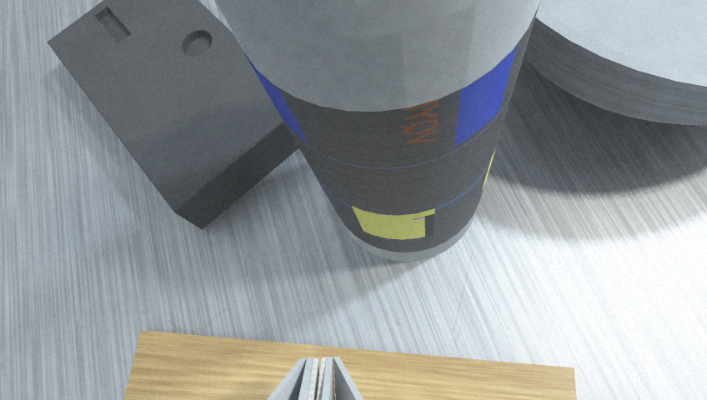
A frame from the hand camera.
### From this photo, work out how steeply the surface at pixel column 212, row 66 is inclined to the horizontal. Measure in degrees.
0 degrees

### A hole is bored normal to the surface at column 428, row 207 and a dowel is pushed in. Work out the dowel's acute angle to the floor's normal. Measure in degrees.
90 degrees

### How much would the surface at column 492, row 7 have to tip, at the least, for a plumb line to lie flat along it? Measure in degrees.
0 degrees

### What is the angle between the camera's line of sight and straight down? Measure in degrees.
23 degrees

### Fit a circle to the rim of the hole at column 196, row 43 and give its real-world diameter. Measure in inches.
0.6 inches

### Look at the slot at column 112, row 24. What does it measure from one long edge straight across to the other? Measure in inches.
0.3 inches

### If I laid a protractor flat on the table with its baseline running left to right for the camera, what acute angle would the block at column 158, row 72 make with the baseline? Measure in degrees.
49 degrees

